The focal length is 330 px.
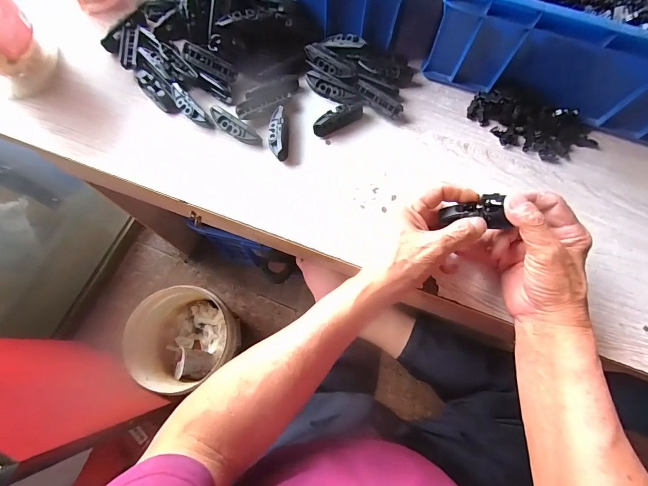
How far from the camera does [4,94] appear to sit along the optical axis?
1.365ft

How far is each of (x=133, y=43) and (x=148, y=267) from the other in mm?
863

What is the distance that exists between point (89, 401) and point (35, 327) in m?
0.73

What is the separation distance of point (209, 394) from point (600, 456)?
316 mm

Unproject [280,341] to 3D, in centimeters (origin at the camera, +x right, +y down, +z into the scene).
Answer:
(-4.1, 9.2, 30.9)

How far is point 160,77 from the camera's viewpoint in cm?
41.9

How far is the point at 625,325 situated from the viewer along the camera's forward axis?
1.162ft

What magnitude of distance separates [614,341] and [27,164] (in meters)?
1.27

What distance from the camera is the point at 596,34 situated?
333 mm

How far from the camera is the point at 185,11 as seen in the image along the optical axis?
41.5 centimetres

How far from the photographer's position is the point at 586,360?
0.891ft

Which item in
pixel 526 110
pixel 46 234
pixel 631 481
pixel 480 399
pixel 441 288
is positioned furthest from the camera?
pixel 46 234

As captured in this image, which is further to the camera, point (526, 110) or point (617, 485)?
point (526, 110)

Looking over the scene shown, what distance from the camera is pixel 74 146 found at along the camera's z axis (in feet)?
1.29

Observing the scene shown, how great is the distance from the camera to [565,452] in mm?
265

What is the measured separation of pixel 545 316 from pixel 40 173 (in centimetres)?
121.2

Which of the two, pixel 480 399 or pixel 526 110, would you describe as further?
pixel 480 399

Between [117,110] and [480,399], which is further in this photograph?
[480,399]

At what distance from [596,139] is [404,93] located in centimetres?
25.4

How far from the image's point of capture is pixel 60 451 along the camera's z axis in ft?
1.46

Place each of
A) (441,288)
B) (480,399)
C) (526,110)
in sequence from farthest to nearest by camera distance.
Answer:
(480,399)
(526,110)
(441,288)

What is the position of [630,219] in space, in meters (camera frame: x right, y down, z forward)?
(0.369, -0.028, 0.397)

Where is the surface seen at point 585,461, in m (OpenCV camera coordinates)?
(0.201, 0.167, 0.253)
